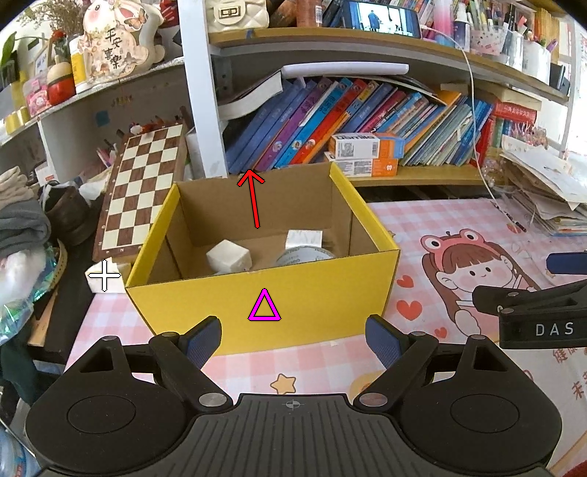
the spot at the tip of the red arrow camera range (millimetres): 545
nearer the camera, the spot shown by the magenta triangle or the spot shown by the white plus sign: spot shown by the magenta triangle
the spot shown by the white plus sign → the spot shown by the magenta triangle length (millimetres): 281
